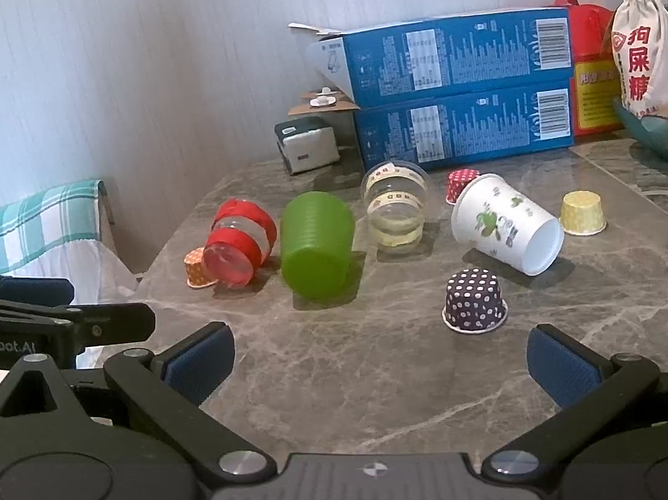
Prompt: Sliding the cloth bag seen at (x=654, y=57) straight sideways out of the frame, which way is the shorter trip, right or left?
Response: Right

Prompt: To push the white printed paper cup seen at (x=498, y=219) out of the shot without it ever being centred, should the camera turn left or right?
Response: Left

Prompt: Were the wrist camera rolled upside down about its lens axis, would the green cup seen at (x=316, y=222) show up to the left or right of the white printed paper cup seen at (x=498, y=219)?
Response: Right

